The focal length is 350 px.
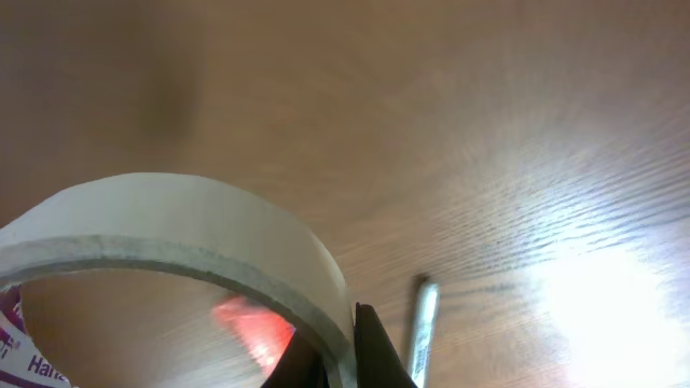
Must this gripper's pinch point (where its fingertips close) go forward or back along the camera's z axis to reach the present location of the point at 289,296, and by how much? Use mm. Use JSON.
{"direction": "back", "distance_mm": 26}

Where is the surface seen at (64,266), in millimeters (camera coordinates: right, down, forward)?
(-48, 13, 60)

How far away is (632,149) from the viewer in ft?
0.593

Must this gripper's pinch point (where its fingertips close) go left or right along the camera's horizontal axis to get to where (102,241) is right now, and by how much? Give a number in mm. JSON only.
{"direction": "left", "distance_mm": 41}

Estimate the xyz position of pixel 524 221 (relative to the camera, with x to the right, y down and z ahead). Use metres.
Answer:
(0.104, 0.016, 0.198)

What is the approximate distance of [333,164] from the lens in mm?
196

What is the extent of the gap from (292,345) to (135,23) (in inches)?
7.40

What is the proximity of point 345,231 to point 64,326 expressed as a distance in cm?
22.1

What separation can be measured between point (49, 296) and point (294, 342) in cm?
26.5

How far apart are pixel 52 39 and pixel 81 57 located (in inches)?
0.66

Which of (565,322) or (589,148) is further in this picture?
(565,322)

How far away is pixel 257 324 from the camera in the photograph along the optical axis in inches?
9.28

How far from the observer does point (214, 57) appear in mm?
182

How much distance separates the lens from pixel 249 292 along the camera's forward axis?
2.64 inches

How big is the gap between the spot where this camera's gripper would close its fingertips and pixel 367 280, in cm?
12.7

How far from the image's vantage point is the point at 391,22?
17.0 cm

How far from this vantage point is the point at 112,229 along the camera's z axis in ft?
0.201

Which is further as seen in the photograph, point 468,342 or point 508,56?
point 468,342

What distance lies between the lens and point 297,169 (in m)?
0.199

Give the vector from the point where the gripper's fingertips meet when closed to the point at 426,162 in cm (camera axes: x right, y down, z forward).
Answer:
(4.6, -5.2, 9.7)

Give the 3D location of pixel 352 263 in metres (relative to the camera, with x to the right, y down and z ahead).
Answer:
(0.006, 0.043, 0.216)

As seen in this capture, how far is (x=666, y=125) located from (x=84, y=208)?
24.3 cm

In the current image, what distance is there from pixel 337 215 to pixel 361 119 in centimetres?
5.7

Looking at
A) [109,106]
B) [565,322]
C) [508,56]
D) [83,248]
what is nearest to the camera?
[83,248]

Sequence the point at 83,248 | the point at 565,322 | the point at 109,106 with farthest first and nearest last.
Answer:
the point at 565,322 > the point at 109,106 > the point at 83,248

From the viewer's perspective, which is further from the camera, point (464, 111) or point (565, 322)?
point (565, 322)

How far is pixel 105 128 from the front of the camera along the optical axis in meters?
0.199
